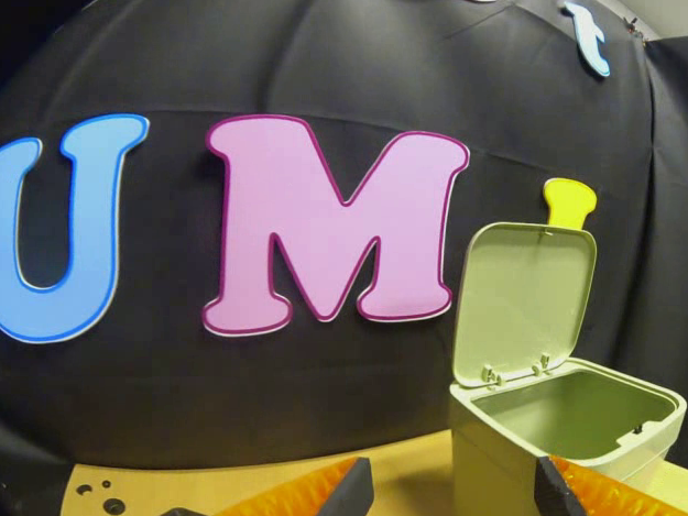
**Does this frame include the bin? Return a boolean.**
True

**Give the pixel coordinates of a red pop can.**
This photo doesn't show any red pop can.

